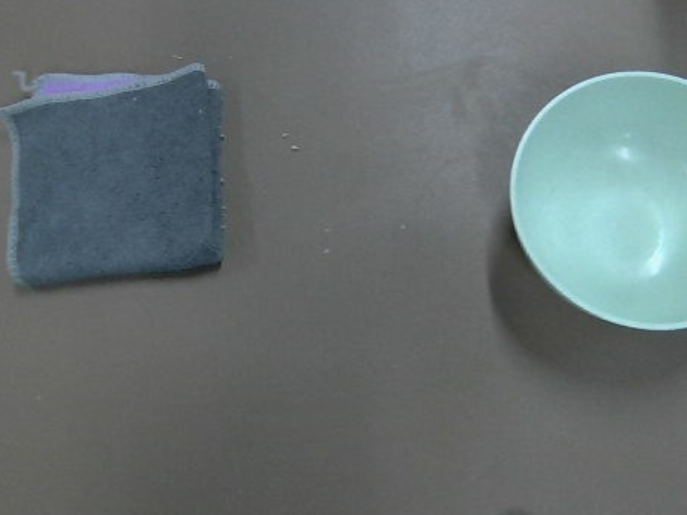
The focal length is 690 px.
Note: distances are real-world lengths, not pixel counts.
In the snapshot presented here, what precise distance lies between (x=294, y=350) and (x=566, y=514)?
16.8cm

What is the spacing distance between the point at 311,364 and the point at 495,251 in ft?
0.403

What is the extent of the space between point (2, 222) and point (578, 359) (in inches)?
13.63

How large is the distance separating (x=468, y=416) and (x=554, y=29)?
0.790ft

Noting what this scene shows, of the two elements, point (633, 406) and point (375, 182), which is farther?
point (375, 182)

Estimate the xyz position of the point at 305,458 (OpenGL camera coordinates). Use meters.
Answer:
(-0.021, -0.109, -0.379)

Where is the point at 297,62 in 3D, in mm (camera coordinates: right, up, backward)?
(-29, 122, -432)

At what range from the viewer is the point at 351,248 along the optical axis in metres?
0.403

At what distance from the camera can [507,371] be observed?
1.245ft

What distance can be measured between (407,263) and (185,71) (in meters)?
0.179

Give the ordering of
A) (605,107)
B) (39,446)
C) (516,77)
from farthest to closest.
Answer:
(516,77), (39,446), (605,107)

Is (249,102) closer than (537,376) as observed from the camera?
No

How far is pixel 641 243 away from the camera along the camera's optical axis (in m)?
0.381

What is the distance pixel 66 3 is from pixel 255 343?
0.845 ft

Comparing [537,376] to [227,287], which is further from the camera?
[227,287]

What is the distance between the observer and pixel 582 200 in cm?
38.8

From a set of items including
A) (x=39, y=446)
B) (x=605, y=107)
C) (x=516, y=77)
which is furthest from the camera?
(x=516, y=77)

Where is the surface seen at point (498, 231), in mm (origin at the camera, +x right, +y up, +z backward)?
(90, 15, -397)

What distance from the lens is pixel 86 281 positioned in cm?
41.2

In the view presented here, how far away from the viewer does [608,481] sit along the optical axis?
0.363m

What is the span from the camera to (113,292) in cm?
40.9

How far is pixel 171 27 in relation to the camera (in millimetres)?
445

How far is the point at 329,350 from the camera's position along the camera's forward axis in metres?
0.391
